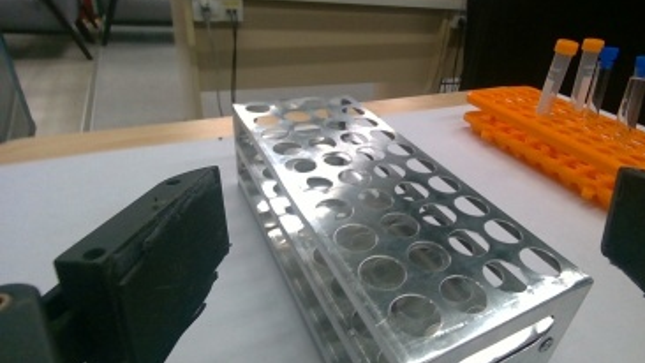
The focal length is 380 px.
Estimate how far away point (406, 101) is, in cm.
63.9
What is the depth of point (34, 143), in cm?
38.3
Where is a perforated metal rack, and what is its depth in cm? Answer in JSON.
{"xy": [439, 296], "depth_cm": 14.8}
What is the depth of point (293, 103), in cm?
30.7
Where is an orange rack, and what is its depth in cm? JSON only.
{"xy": [577, 145], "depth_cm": 36.9}
